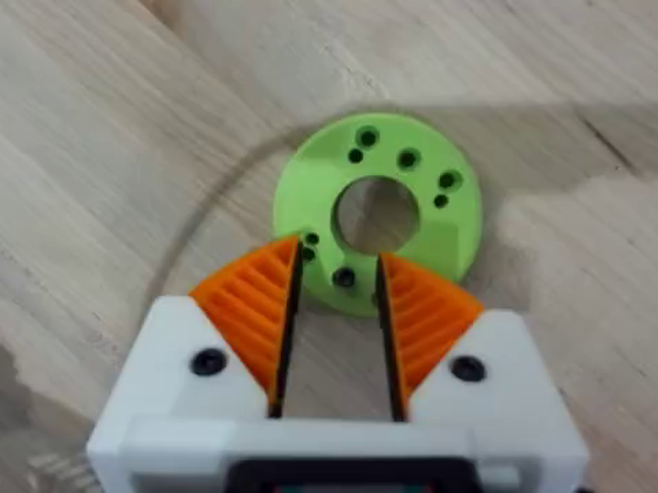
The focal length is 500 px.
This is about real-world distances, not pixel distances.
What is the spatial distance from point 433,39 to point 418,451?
172mm

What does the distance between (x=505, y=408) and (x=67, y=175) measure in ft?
0.71

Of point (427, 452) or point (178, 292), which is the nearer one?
point (427, 452)

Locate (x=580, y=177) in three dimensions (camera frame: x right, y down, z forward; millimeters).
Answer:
(108, -30, 217)

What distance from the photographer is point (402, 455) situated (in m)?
0.10

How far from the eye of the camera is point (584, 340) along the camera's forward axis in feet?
0.75

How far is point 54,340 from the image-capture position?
0.26 meters

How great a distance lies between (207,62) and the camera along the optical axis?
0.729ft

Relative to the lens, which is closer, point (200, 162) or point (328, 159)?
point (328, 159)

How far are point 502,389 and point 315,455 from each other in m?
0.05

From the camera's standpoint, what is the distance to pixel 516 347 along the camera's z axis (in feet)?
0.48

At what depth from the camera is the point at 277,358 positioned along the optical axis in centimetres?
14.7

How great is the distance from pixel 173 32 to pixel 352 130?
3.82 inches

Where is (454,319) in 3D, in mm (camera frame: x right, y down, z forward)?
(42, 24, 168)

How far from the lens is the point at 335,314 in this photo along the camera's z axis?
0.24 metres

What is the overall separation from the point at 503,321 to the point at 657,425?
13.3 cm

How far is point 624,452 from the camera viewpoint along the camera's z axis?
23.7 centimetres

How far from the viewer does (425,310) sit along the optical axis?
6.73 inches

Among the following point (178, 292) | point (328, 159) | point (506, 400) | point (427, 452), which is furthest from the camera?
point (178, 292)

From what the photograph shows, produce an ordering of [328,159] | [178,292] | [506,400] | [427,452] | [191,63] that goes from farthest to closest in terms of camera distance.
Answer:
[178,292], [191,63], [328,159], [506,400], [427,452]

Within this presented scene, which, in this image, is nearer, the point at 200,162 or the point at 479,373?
the point at 479,373

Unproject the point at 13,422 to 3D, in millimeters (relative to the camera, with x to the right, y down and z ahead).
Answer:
(-168, 94, 266)

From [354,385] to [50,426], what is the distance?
163 mm
